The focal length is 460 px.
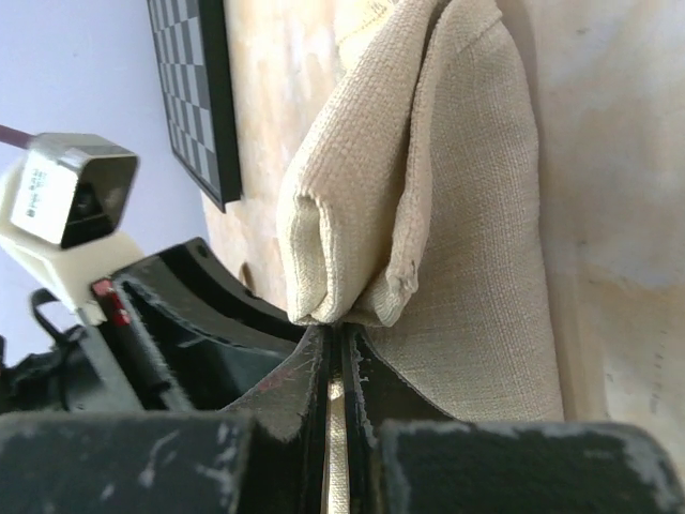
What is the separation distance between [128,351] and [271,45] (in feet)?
0.664

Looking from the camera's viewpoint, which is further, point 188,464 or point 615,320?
point 615,320

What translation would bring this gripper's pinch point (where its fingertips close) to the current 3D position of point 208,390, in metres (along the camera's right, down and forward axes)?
(-0.054, 0.033, 0.041)

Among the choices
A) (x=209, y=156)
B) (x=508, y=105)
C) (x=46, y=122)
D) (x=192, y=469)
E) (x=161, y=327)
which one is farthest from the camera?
(x=46, y=122)

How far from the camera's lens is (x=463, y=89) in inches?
5.01

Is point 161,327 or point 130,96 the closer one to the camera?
point 161,327

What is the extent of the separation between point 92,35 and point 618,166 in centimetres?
69.0

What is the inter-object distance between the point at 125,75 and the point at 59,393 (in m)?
0.553

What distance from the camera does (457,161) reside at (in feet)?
0.433

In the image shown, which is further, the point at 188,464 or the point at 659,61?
the point at 659,61

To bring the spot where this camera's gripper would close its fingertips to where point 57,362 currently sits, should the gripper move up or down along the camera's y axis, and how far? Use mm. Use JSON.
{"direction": "down", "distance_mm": 25}

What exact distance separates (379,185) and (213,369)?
0.119 meters

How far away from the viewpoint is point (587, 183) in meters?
0.113

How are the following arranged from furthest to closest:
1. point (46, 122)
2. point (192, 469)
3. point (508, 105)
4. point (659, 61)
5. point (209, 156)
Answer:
point (46, 122) > point (209, 156) > point (508, 105) > point (659, 61) > point (192, 469)

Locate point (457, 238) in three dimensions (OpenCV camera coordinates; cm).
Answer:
(3.4, -0.5, 13.4)

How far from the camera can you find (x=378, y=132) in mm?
112

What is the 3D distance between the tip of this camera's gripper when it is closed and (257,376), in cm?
6.1

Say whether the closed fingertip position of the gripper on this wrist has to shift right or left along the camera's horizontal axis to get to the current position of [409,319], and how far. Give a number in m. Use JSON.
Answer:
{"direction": "right", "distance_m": 0.021}

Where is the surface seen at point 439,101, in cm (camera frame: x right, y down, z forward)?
(2.7, -4.3, 12.9)

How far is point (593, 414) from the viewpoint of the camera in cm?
12.3

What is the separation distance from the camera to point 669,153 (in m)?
0.094

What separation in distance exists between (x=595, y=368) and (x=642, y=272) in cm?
3.1

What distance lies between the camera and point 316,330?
0.124m

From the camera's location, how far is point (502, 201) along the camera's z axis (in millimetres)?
128

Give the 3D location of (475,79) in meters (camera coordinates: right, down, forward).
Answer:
(0.037, -0.049, 0.126)

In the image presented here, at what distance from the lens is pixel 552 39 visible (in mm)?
114

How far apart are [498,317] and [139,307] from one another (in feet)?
0.440
